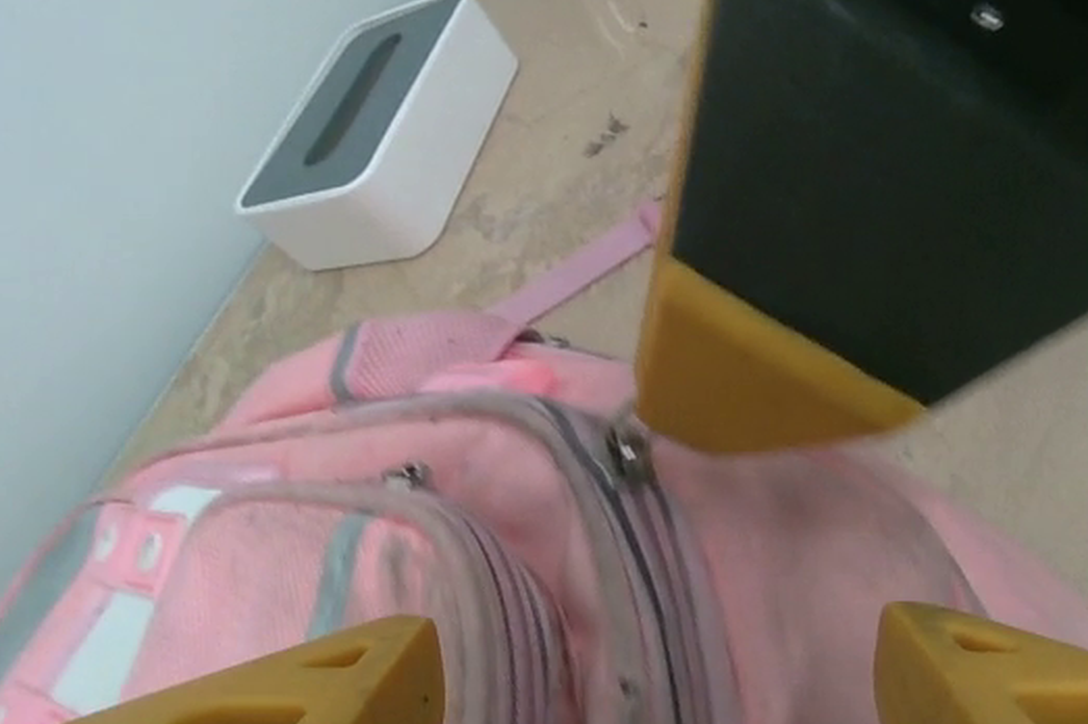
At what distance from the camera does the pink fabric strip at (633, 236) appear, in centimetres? Maybe 40.7 centimetres.
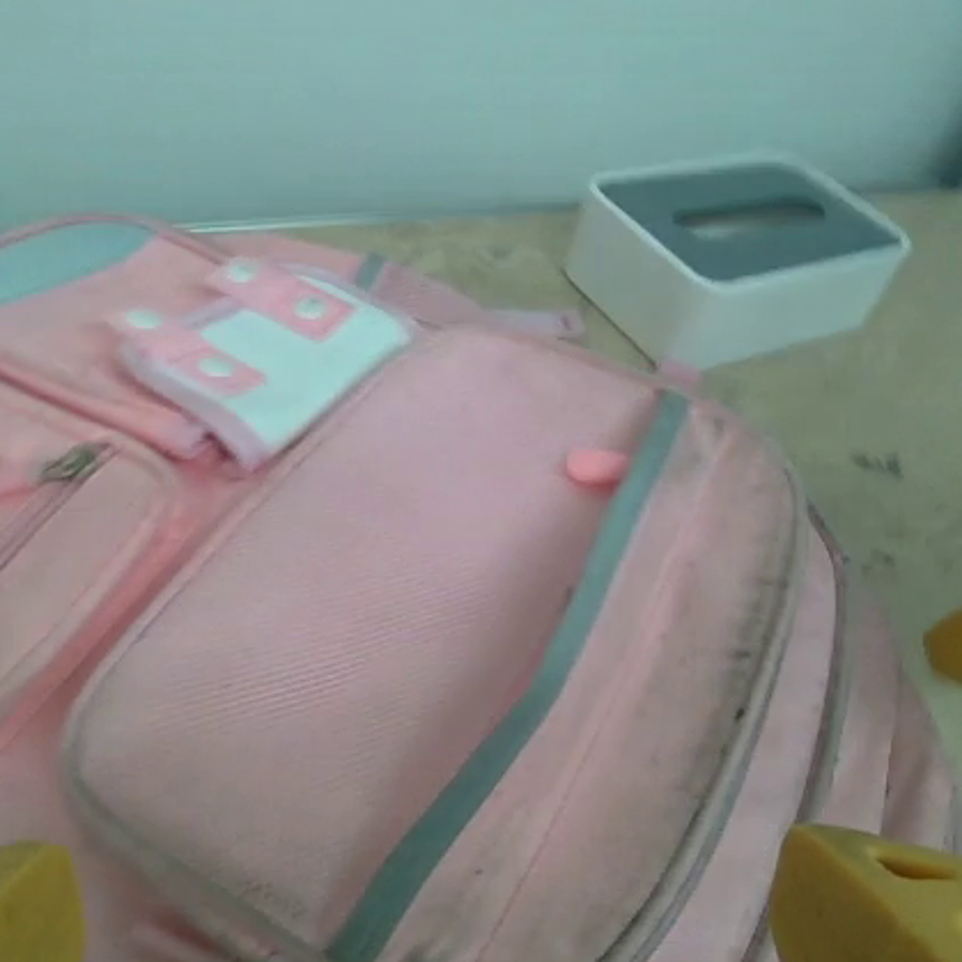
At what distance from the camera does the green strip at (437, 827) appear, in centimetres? Maybe 19.4 centimetres.
